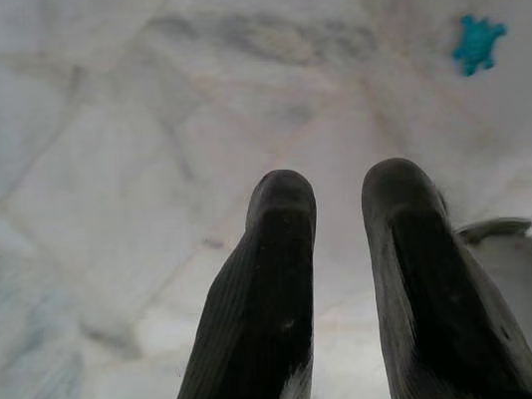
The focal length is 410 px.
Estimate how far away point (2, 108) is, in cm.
76.6
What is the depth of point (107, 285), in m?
0.693
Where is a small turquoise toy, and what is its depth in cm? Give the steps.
Position in the image: (474, 50)
Edge pixels: (471, 75), (485, 18)
Span in the image = sqrt((485 - 471)^2 + (75 - 18)^2) = 59 px
Physical span ≈ 9.3 cm
Distance = focal length * physical span / span in the image = 410 * 9.3 / 59 = 64.6 cm
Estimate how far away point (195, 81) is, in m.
0.683
